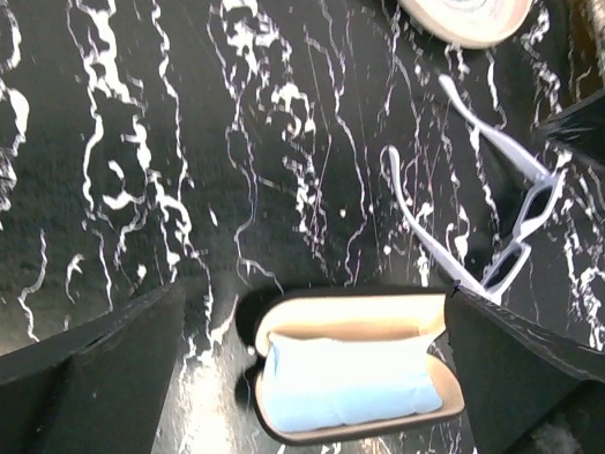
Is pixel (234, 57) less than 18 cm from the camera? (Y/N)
N
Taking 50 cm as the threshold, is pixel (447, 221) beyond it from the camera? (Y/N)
N
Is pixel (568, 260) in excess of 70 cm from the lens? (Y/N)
N
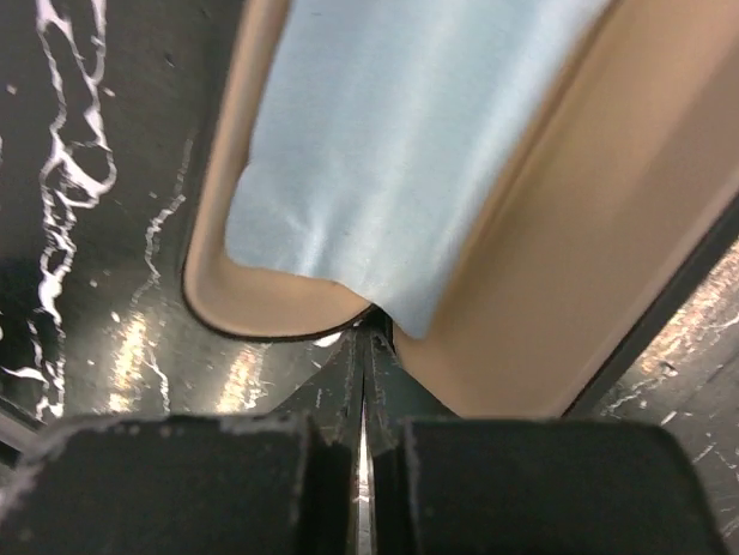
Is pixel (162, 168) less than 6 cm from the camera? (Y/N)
N
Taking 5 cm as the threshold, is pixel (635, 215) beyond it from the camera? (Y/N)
Y
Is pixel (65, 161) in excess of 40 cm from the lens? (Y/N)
N
